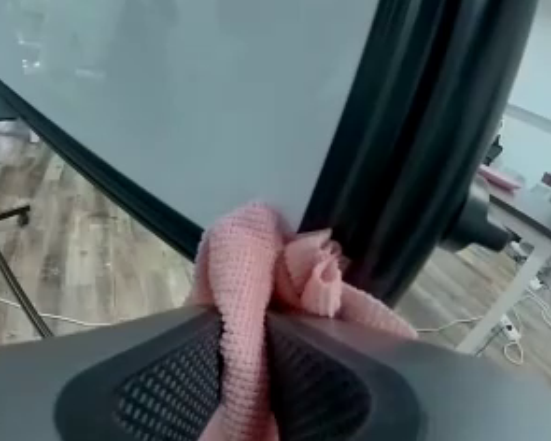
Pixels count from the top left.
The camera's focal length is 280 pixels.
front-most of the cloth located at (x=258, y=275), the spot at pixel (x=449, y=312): The cloth located at (x=258, y=275).
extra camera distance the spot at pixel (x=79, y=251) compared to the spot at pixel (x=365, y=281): 3.5 feet.
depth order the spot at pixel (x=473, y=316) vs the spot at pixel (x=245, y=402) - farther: The spot at pixel (x=473, y=316).
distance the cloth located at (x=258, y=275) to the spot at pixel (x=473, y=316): 6.5 feet.
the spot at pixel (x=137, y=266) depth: 4.2 feet.
